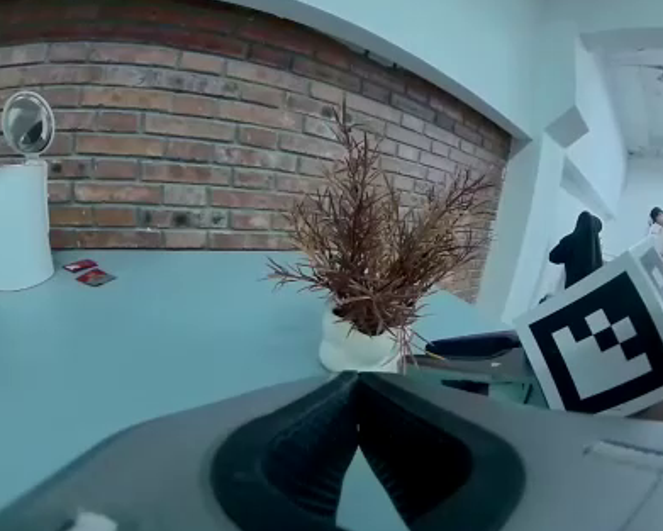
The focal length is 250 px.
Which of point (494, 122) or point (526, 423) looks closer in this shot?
point (526, 423)

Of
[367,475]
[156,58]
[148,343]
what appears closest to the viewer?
[367,475]

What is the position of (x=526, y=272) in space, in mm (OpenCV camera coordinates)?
(1169, 53, 1298)

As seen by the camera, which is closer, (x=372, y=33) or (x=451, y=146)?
(x=372, y=33)

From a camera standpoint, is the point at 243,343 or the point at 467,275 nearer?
the point at 243,343

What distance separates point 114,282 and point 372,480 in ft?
1.705

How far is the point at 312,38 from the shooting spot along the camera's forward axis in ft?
1.932

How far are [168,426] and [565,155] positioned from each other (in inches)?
86.35

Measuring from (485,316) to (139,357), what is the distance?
0.609m

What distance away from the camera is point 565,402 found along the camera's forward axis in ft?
0.268

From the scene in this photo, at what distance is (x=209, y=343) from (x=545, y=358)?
348mm

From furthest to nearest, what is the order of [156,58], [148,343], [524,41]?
[524,41] → [156,58] → [148,343]

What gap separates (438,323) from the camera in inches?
17.82

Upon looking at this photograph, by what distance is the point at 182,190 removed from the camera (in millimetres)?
596

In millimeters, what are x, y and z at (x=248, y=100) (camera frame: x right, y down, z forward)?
(-226, -432, 591)

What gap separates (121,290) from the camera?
391 mm

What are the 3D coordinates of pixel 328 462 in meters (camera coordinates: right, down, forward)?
(-0.002, 0.074, 0.083)

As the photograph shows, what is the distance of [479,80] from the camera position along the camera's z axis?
0.756 meters

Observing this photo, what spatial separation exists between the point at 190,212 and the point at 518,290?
5.480 feet

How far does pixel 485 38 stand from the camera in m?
0.706

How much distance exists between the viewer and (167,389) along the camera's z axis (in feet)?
0.767

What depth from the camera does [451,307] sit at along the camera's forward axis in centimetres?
51.9

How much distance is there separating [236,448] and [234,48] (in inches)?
31.51
